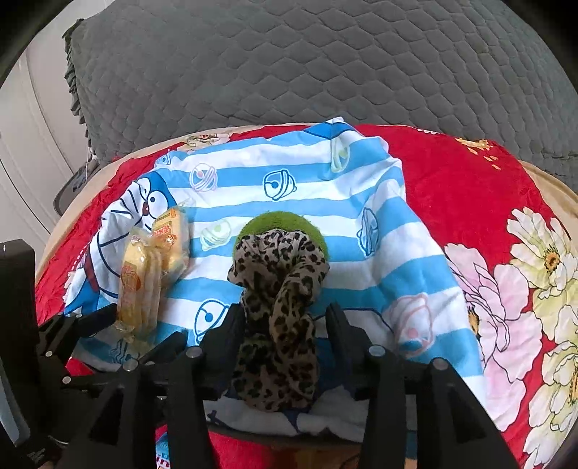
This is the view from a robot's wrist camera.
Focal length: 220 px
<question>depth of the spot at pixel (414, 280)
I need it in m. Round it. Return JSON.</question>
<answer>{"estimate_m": 0.11}</answer>
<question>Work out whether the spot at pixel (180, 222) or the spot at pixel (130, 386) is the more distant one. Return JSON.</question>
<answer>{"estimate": "spot at pixel (180, 222)"}</answer>
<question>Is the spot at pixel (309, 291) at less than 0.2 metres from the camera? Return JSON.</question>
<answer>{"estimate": true}</answer>
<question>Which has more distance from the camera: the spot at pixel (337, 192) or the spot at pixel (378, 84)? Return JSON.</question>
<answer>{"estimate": "spot at pixel (378, 84)"}</answer>
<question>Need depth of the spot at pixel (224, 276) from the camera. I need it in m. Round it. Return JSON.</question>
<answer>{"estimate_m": 0.18}</answer>
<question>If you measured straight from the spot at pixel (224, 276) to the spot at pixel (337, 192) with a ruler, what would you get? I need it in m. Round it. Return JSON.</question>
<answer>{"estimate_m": 0.13}</answer>
